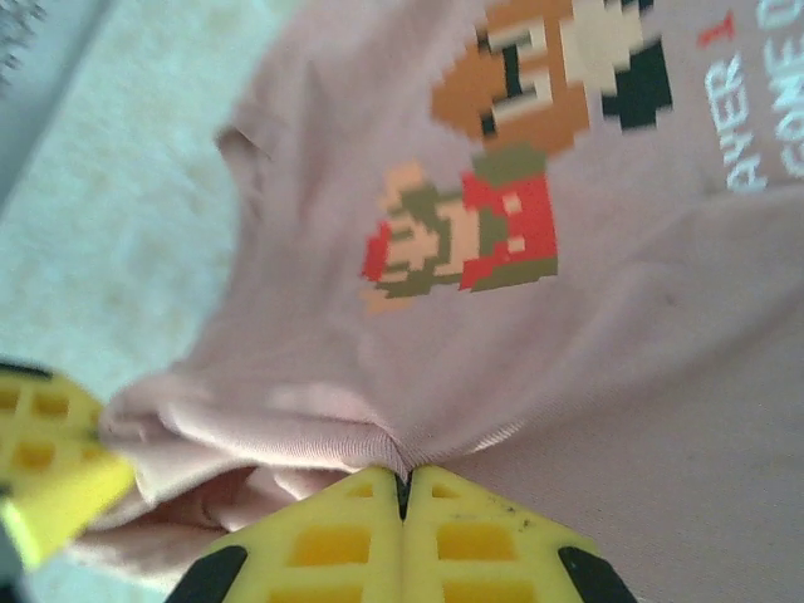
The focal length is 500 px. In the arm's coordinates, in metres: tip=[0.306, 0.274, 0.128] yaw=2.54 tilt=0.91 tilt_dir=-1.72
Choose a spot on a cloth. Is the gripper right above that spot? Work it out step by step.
Cloth: at (518, 275)
Spot straight below the gripper: (542, 484)
Error right in the picture ~ -0.003 m
Error up in the picture ~ 0.083 m
Picture right, in the arm's axes = (cos(yaw), sin(yaw)) = (cos(2.54), sin(2.54)) = (-0.824, 0.566)
Picture up, in the arm's axes = (-sin(yaw), cos(yaw)) = (-0.566, -0.824)
Move = error right * picture right + error up * picture up = -0.003 * (-0.824, 0.566) + 0.083 * (-0.566, -0.824) = (-0.045, -0.070) m
Goal = tip + move = (0.306, 0.274) + (-0.045, -0.070) = (0.261, 0.204) m
Length of the move = sqrt((-0.045)**2 + (-0.070)**2) = 0.083 m
Lined up (within 0.02 m)? 0.083 >= 0.02, so no
